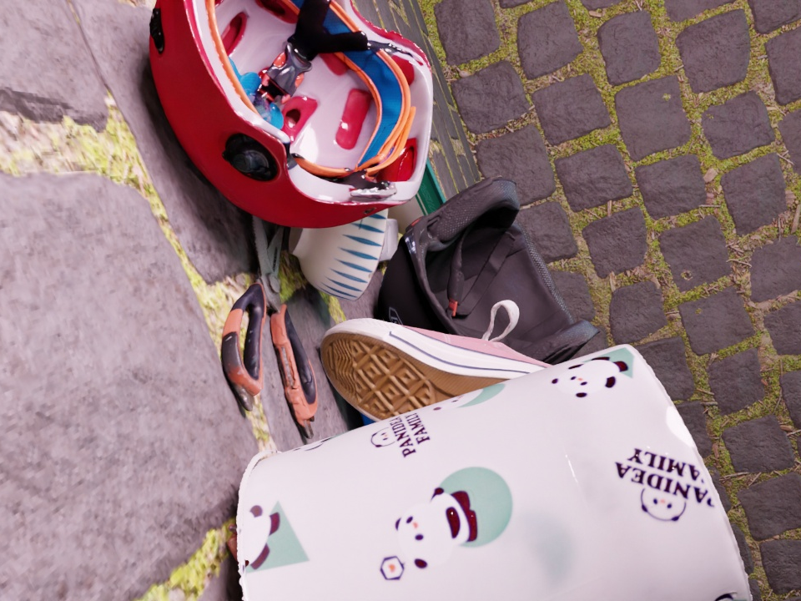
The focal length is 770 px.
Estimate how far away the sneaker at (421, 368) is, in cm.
65.9
